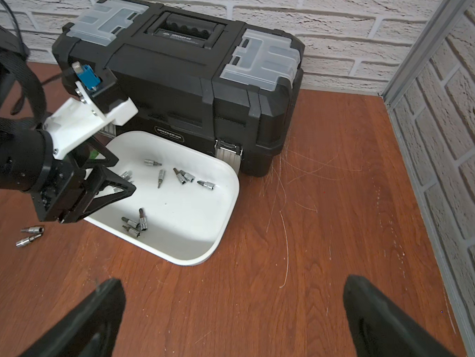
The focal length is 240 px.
Could you work out how far sideways the hand must move to line up with the storage box at pixel (x=187, y=228)? Use inches. No need to be exact.
Answer: left by 3 in
How far to go forward till I'm level with the storage box at pixel (x=187, y=228)? Use inches. No need to be exact.
Answer: 10 in
